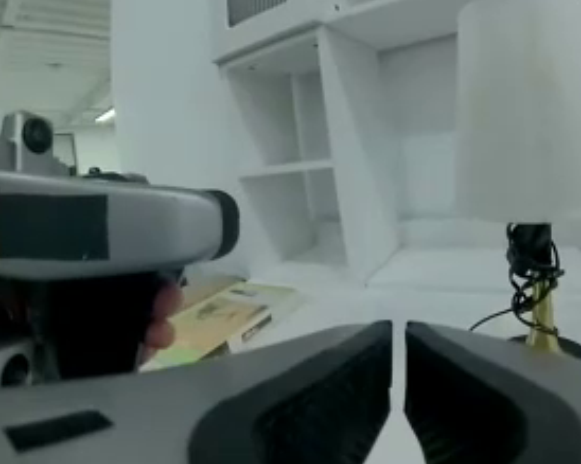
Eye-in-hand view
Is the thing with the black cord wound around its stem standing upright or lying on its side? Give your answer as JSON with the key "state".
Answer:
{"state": "upright"}
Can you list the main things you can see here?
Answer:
Lamp, white shelves, gripper jaws, another gripper device, hand, printed papers or box
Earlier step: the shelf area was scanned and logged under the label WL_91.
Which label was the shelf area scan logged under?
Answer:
WL_91
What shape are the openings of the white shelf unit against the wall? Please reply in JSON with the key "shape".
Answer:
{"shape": "rectangular"}
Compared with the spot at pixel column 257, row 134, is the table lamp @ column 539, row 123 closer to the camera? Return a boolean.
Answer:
True
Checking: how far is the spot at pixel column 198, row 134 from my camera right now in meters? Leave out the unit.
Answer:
1.214
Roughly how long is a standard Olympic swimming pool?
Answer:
An Olympic swimming pool is 50 metres long.
